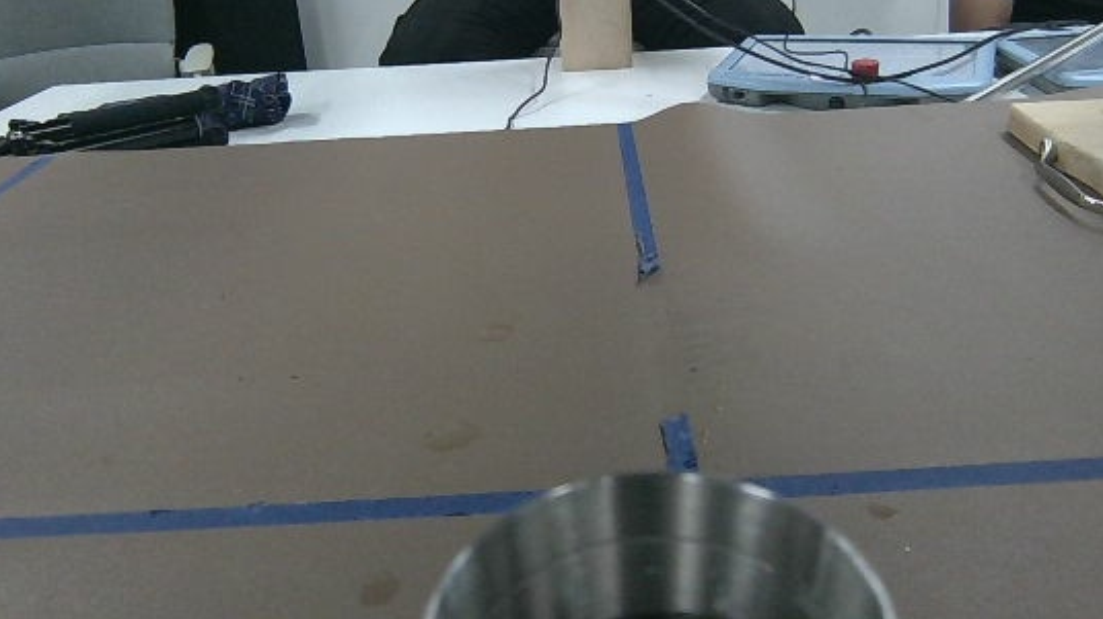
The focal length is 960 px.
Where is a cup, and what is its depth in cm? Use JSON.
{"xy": [657, 607], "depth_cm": 23.3}
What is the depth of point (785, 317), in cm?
39.6
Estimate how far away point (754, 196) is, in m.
0.522
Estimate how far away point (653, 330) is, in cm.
39.3
